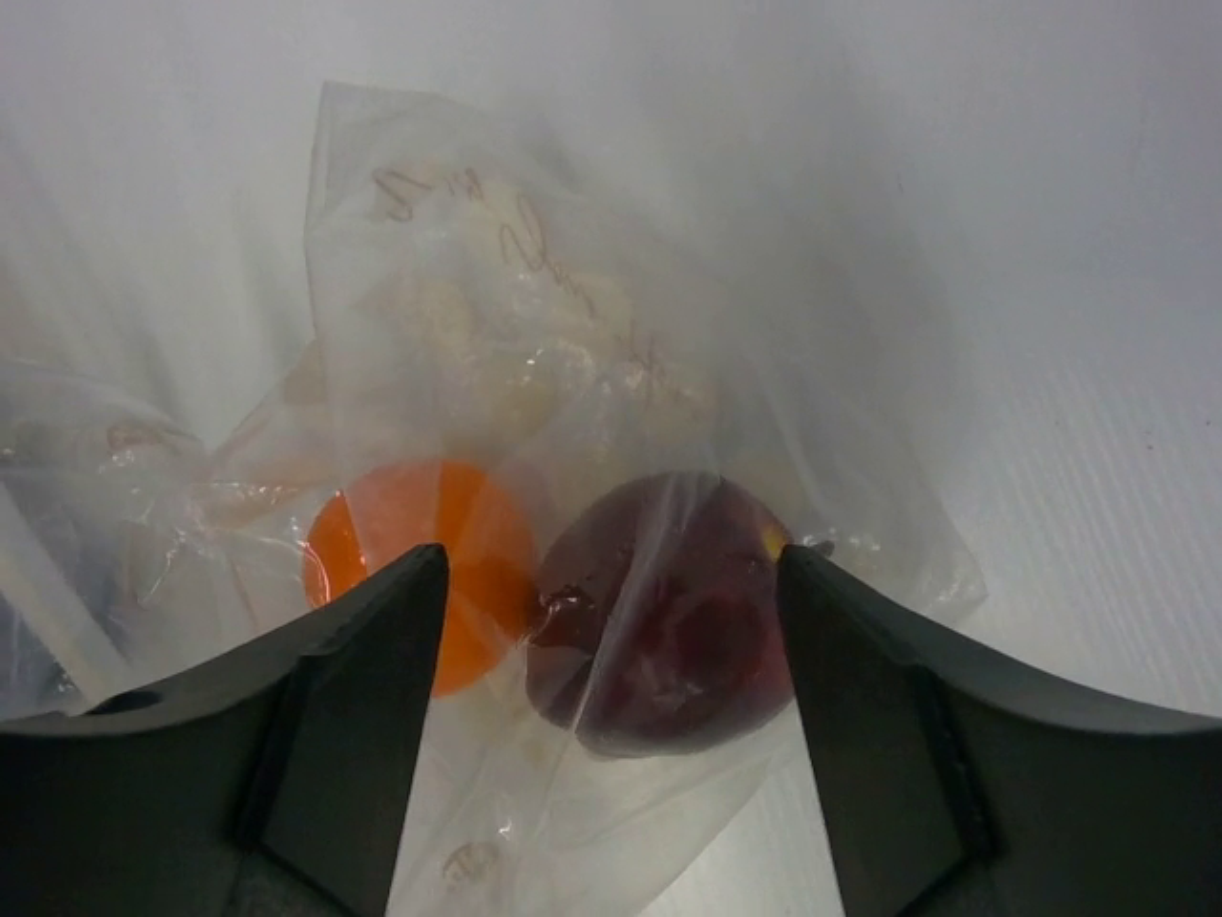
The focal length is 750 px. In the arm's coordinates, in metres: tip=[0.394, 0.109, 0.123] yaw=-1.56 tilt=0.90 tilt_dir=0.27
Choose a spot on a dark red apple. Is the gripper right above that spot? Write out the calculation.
Dark red apple: at (655, 650)
Going straight down, the gripper lands at: (685, 531)
Offset right in the picture ≈ -0.005 m
Offset up in the picture ≈ -0.032 m
Picture right, in the arm's axes = (cos(yaw), sin(yaw)) = (cos(-1.56), sin(-1.56)) = (0.011, -1.000)
Picture up, in the arm's axes = (-sin(yaw), cos(yaw)) = (1.000, 0.011)
Move = offset right · picture right + offset up · picture up = -0.005 · (0.011, -1.000) + (-0.032) · (1.000, 0.011) = (-0.032, 0.005) m
Target = tip + move = (0.394, 0.109) + (-0.032, 0.005) = (0.362, 0.114) m
Distance to move = √((-0.032)² + 0.005²) = 0.032 m
Lined up (within 0.02 m)? 0.032 ≥ 0.02, so no
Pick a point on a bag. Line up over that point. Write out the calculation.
Bag: at (527, 390)
Going straight down, the gripper lands at: (685, 531)
Offset right in the picture ≈ -0.066 m
Offset up in the picture ≈ 0.045 m
Picture right, in the arm's axes = (cos(yaw), sin(yaw)) = (cos(-1.56), sin(-1.56)) = (0.011, -1.000)
Picture up, in the arm's axes = (-sin(yaw), cos(yaw)) = (1.000, 0.011)
Move = offset right · picture right + offset up · picture up = -0.066 · (0.011, -1.000) + 0.045 · (1.000, 0.011) = (0.044, 0.066) m
Target = tip + move = (0.394, 0.109) + (0.044, 0.066) = (0.438, 0.175) m
Distance to move = √(0.044² + 0.066²) = 0.079 m
Lined up before moving (within 0.02 m)? 0.079 ≥ 0.02, so no
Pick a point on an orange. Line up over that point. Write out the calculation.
Orange: at (430, 501)
Going straight down, the gripper lands at: (685, 531)
Offset right in the picture ≈ -0.082 m
Offset up in the picture ≈ 0.007 m
Picture right, in the arm's axes = (cos(yaw), sin(yaw)) = (cos(-1.56), sin(-1.56)) = (0.011, -1.000)
Picture up, in the arm's axes = (-sin(yaw), cos(yaw)) = (1.000, 0.011)
Move = offset right · picture right + offset up · picture up = -0.082 · (0.011, -1.000) + 0.007 · (1.000, 0.011) = (0.006, 0.082) m
Target = tip + move = (0.394, 0.109) + (0.006, 0.082) = (0.400, 0.191) m
Distance to move = √(0.006² + 0.082²) = 0.082 m
Lined up before moving (within 0.02 m)? 0.082 ≥ 0.02, so no
